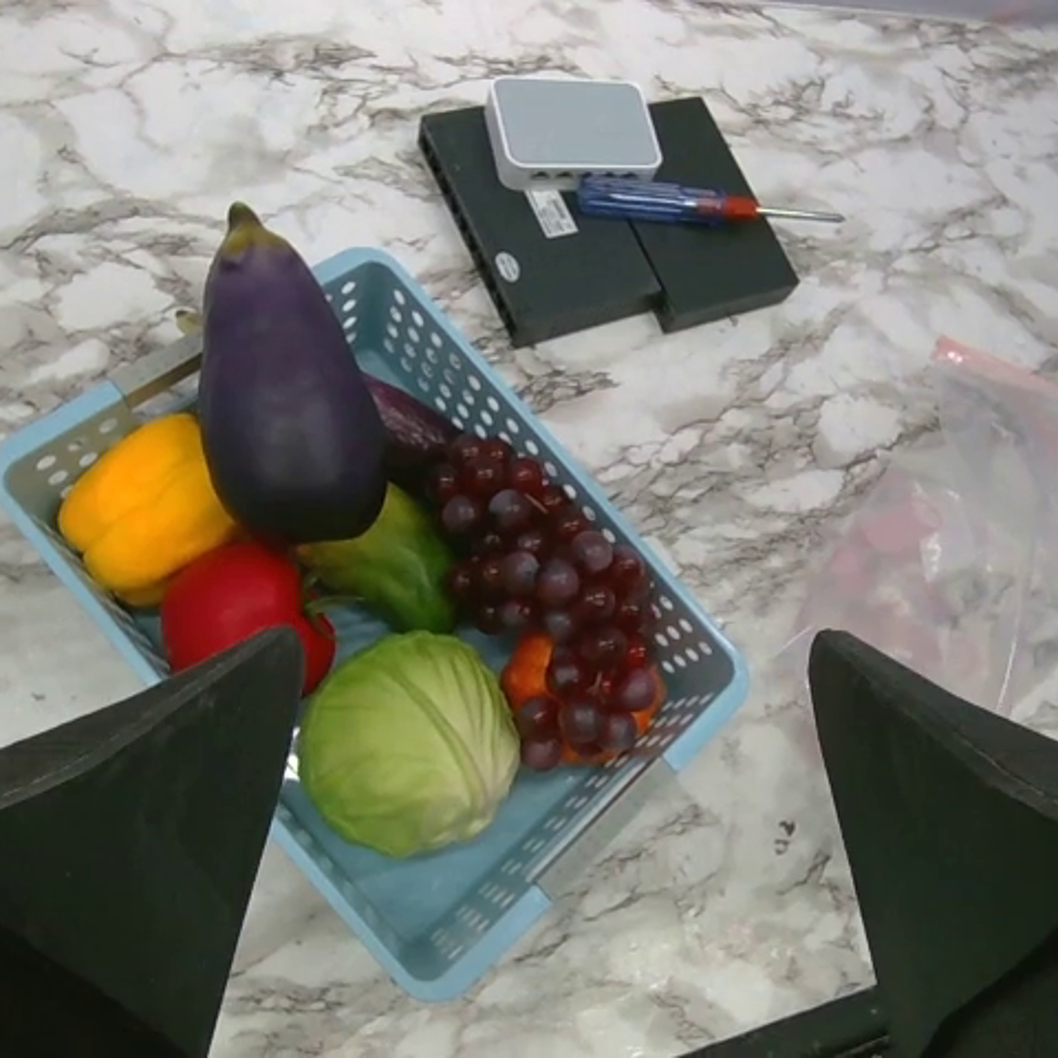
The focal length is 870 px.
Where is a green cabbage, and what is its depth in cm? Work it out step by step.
Position in the image: (406, 743)
Opposite edges: (309, 797), (504, 700)
Span in pixels = sqrt((504 - 309)^2 + (797 - 700)^2) = 218 px
Actual span: about 9.3 cm
Depth = focal length * actual span / span in pixels = 870 * 9.3 / 218 = 37.1 cm
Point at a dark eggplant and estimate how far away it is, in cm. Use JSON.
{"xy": [289, 419], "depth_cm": 34.8}
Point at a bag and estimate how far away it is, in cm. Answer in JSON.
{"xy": [986, 549], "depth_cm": 59.3}
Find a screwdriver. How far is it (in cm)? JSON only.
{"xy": [602, 197], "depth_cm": 54.5}
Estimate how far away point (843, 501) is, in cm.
57.0
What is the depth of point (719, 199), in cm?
56.2
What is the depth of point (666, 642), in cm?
45.7
